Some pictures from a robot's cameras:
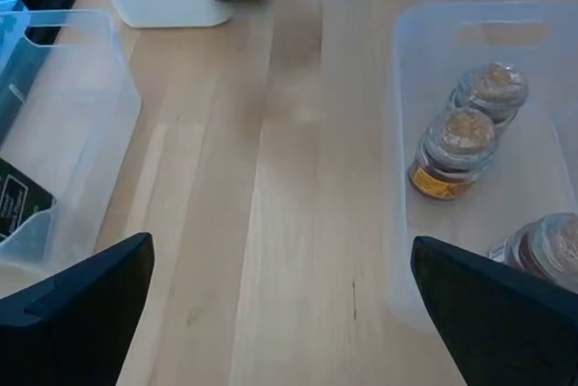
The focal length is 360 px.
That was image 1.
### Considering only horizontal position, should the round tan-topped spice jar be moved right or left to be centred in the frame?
Left

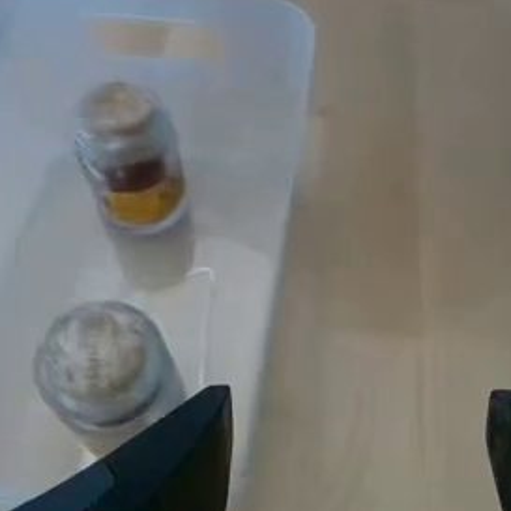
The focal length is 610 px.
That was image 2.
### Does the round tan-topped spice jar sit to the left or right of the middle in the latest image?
Left

